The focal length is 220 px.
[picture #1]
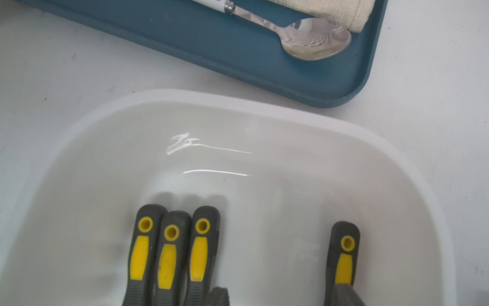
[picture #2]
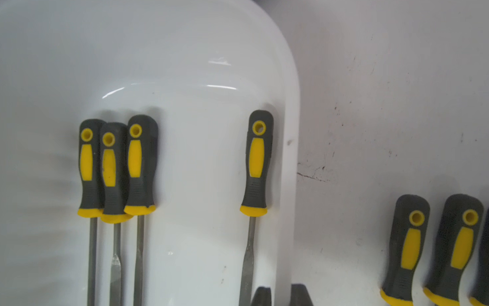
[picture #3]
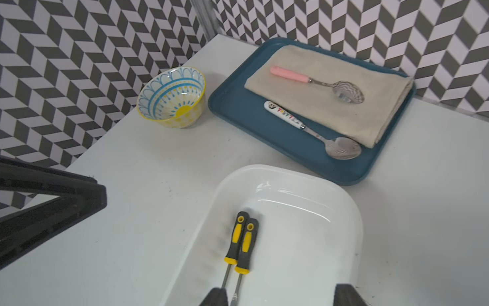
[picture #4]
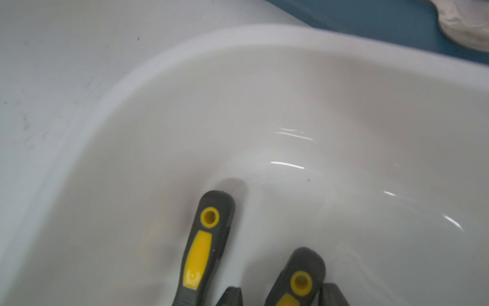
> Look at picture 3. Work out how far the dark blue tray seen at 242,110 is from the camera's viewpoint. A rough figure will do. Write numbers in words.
Forty-one centimetres
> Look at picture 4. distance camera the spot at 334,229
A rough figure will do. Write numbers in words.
Ten centimetres
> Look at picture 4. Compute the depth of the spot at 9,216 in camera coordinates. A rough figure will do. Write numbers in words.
Fourteen centimetres
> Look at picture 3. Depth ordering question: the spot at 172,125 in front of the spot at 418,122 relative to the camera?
No
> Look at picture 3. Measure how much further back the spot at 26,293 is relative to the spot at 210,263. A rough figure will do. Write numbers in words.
Six centimetres
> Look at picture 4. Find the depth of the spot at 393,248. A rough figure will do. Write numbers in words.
Ten centimetres
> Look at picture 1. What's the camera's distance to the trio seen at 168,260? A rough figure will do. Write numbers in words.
Thirteen centimetres
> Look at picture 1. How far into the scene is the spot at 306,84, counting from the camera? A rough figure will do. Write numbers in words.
Seventeen centimetres
